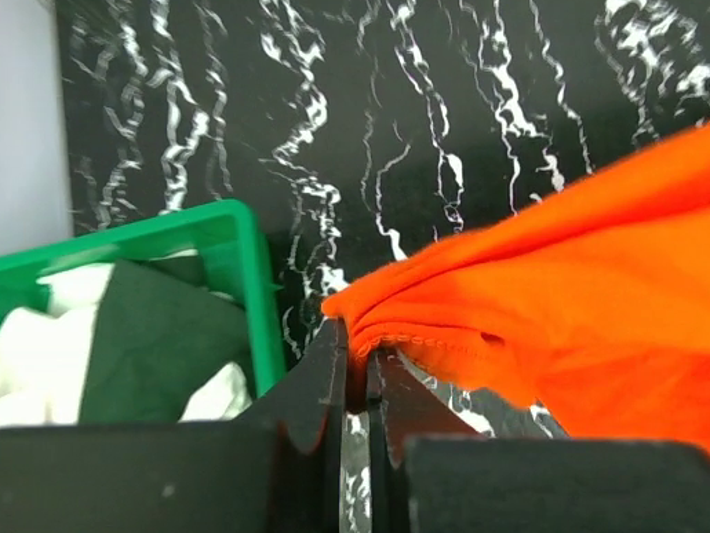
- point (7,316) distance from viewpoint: 442 millimetres
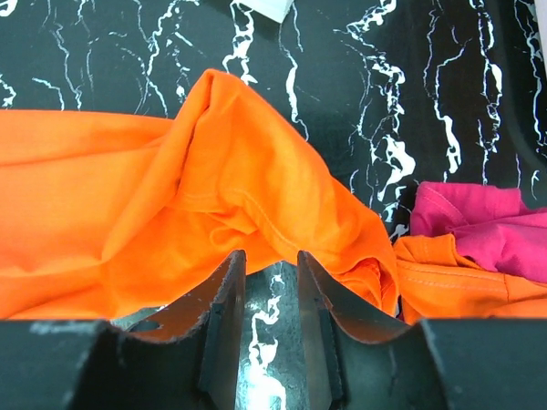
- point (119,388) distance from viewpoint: 38 millimetres
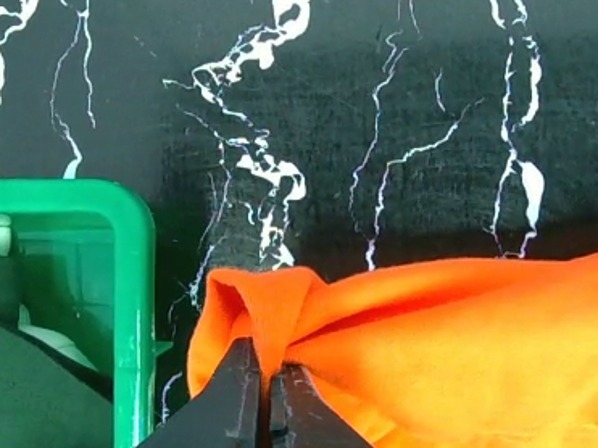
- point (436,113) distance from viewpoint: 268 millimetres
